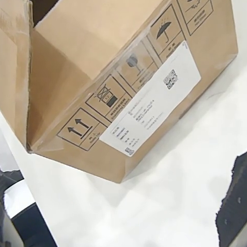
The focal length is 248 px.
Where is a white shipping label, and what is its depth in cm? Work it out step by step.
Pixel: (152, 104)
Endpoints: (114, 148), (193, 58)
Apparent size = √((193 - 114)² + (148 - 58)²) = 120 px
Physical size ≈ 13.2 cm
Distance from the camera = focal length · physical size / apparent size = 248 · 13.2 / 120 = 27.3 cm
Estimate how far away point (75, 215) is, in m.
0.36
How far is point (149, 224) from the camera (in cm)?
30.2
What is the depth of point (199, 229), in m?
0.27
